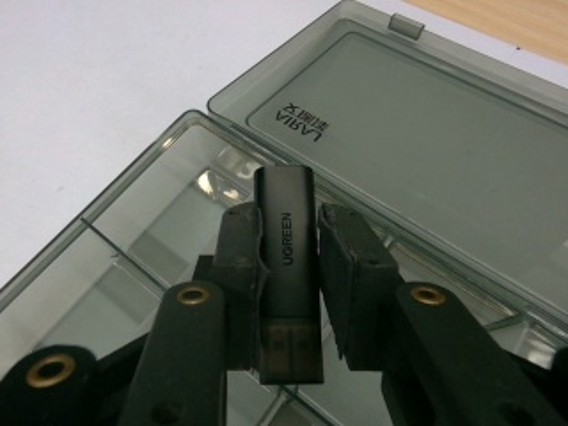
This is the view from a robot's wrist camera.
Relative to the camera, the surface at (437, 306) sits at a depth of 7 centimetres.
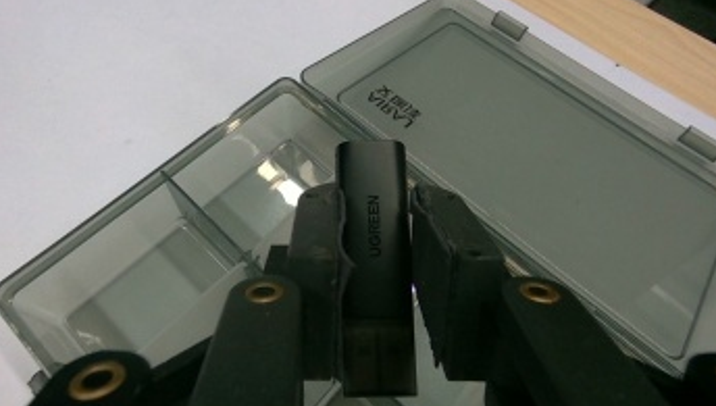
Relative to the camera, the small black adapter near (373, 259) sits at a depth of 9 centimetres.
